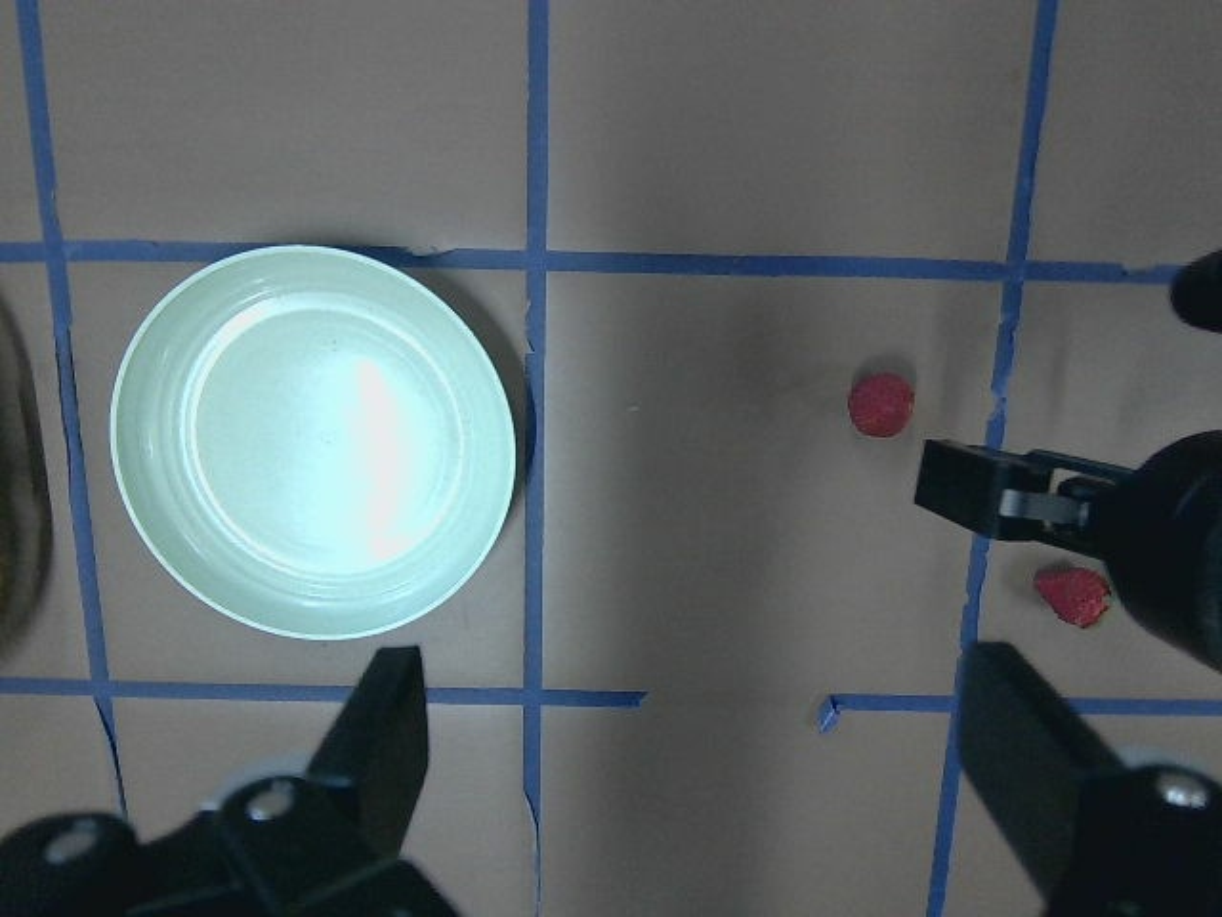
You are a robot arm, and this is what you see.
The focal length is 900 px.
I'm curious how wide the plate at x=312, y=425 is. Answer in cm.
19.4 centimeters
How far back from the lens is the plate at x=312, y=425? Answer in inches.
17.7 inches
